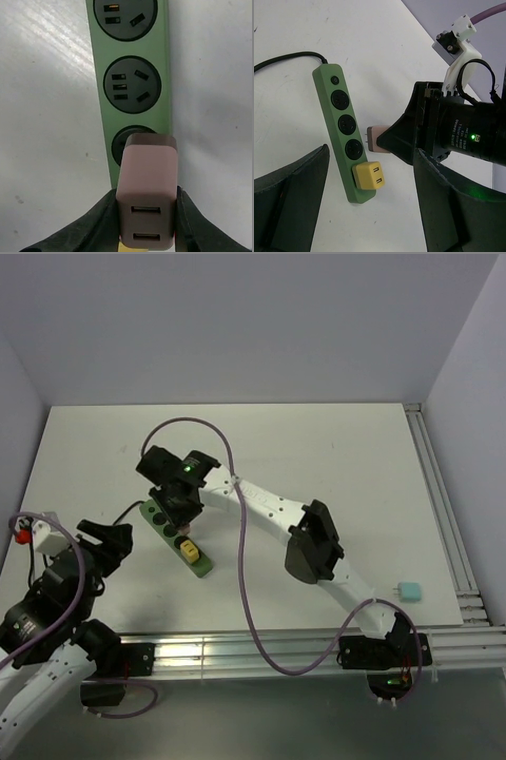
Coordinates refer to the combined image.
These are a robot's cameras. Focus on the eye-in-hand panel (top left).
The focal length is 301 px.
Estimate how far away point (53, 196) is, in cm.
26.9
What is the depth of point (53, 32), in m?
0.205
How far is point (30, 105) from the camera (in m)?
0.231
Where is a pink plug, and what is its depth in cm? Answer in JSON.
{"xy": [149, 177], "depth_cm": 13.0}
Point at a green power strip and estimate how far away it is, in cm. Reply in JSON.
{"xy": [129, 44], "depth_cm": 17.7}
